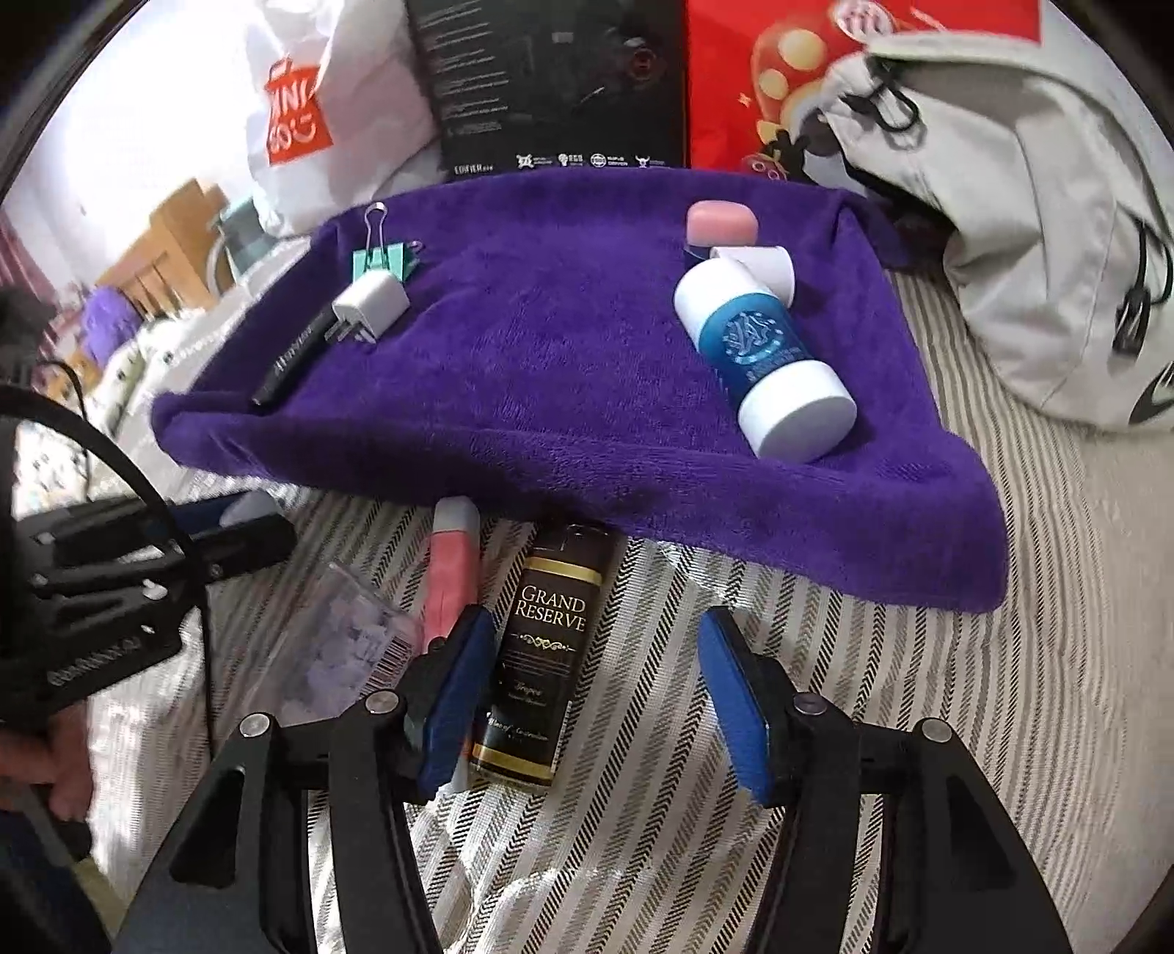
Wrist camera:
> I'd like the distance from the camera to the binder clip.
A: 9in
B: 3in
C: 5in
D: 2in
A
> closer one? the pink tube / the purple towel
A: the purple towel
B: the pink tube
B
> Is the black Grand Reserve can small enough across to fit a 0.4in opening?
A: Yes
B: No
B
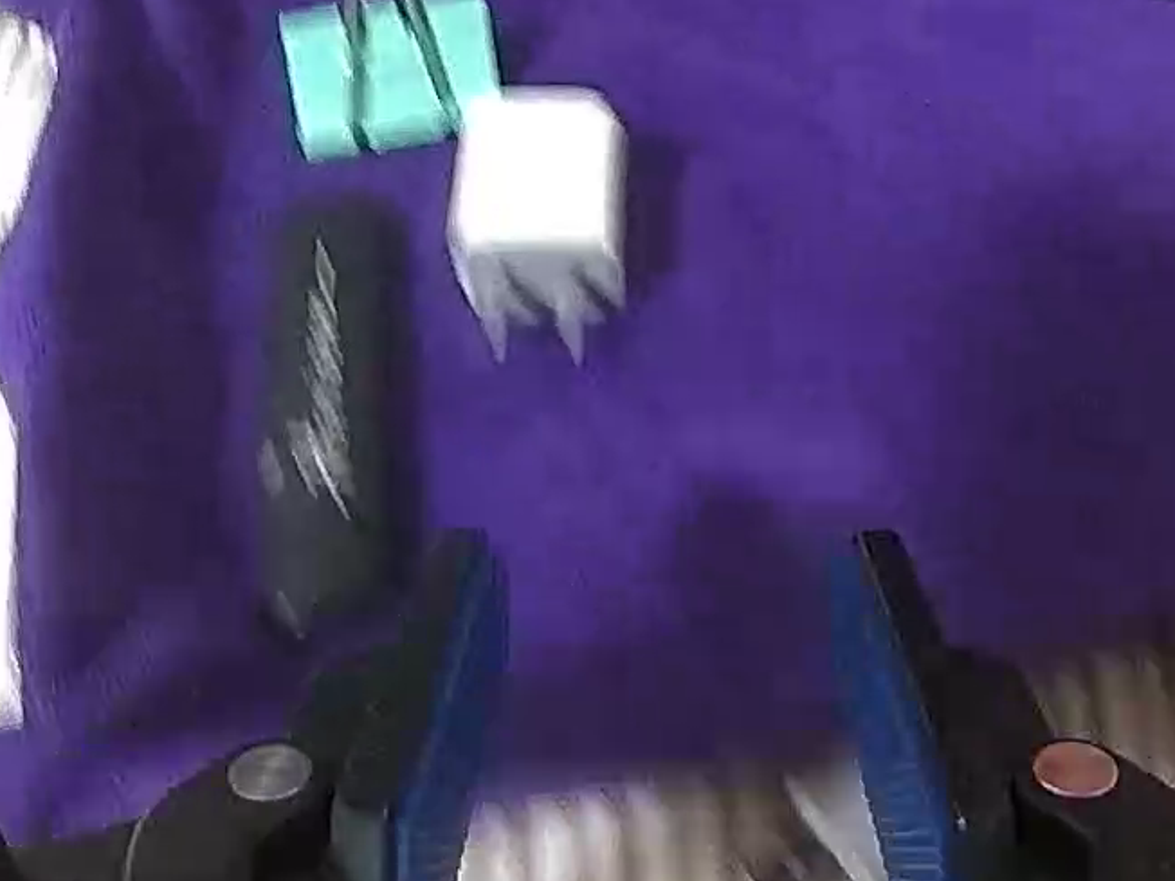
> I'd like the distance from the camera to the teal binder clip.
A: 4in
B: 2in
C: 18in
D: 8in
D
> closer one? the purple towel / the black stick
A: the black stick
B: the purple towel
A
